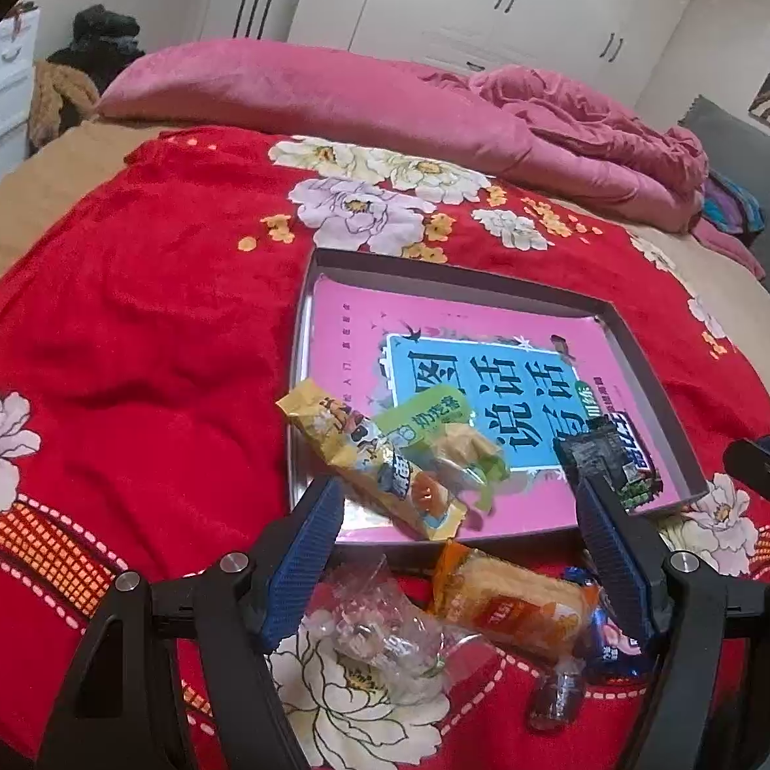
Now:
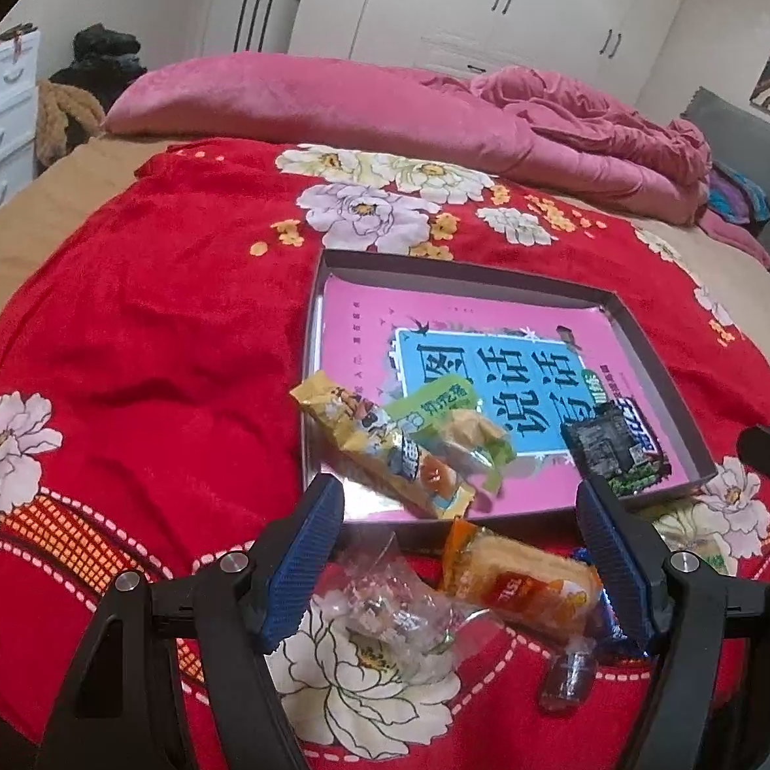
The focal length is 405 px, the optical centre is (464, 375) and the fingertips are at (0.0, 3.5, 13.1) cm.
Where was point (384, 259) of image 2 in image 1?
[376, 260]
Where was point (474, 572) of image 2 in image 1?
[466, 595]
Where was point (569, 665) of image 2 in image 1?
[559, 685]
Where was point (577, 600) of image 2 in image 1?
[569, 622]
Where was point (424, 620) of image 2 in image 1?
[415, 645]
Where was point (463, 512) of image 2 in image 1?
[454, 532]
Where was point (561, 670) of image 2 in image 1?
[550, 691]
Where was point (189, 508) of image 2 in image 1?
[170, 523]
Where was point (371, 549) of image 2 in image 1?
[360, 571]
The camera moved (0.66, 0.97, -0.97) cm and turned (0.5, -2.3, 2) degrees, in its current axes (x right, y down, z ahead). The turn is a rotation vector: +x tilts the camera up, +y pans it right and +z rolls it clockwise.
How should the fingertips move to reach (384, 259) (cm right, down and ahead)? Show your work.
In image 1: (376, 260)
Lens distortion: small
With the camera's turn undone = (376, 260) rotated by (-0.5, 2.3, -2) degrees = (389, 268)
Shift in y = 268 - 259 = 9 px, too small to triangulate
Depth: about 33.0 cm
Right of the camera: about -6.8 cm
Down from the camera: about -9.8 cm
Offset = (right, down, depth) - fingertips = (-6.8, -9.8, 33.0) - (0.0, 3.5, 13.1) = (-6.8, -13.3, 19.9) cm
Would closing now pinch that exact spot? no
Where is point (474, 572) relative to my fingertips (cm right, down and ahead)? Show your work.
In image 1: (466, 595)
Lens distortion: too large to triangulate
Depth: about 17.7 cm
Right of the camera: about 0.5 cm
Down from the camera: about 9.4 cm
Offset = (right, down, depth) - fingertips = (0.5, 9.4, 17.7) - (0.0, 3.5, 13.1) = (0.5, 5.9, 4.6) cm
Would closing now pinch that exact spot? no
